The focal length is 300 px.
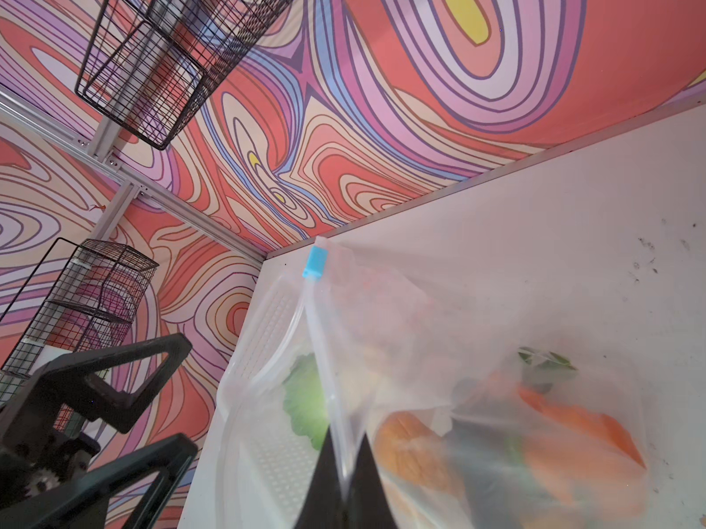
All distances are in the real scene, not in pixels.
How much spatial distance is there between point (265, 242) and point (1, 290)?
0.537m

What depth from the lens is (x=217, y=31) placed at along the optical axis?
41.7cm

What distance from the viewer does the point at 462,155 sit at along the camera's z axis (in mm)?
513

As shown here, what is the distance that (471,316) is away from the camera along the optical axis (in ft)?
1.348

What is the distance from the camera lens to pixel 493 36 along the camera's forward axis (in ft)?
1.207

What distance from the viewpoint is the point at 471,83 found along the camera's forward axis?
1.368 feet

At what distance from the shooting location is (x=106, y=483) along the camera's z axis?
122mm

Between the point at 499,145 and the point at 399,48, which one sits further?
the point at 499,145

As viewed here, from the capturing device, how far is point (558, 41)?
0.359m

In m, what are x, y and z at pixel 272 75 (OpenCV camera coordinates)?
(-0.128, -0.282, 0.467)

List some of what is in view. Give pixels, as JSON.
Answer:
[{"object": "light-blue slider", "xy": [315, 261]}]

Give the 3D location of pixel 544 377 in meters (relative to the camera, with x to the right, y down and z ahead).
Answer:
(0.207, 0.114, 0.326)

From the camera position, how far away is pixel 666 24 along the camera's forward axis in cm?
32.9

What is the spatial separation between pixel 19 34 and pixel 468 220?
2.600ft

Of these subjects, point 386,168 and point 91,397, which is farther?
point 386,168

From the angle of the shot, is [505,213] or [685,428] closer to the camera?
[685,428]

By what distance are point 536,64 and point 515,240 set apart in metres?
0.210
